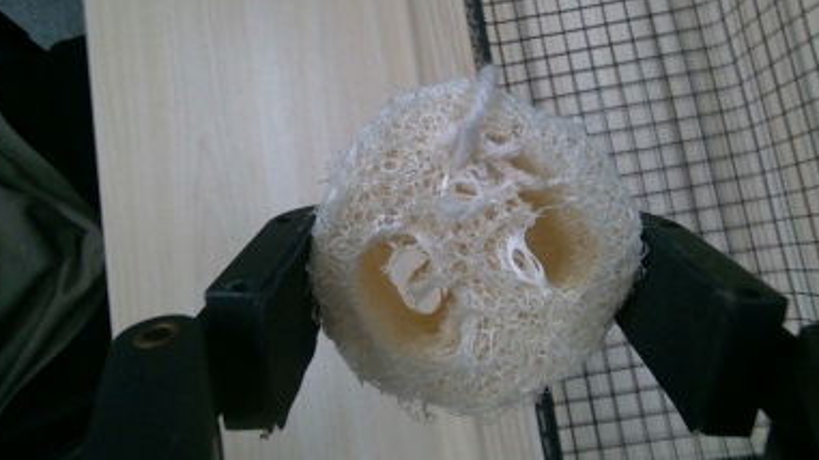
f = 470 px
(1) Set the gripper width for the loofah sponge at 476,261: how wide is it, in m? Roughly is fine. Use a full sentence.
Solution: A grasp on the loofah sponge at 476,261 requires a jaw opening of about 0.05 meters.
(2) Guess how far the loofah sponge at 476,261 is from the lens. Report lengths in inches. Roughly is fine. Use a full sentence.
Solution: The loofah sponge at 476,261 lies at roughly 3 inches from the camera.
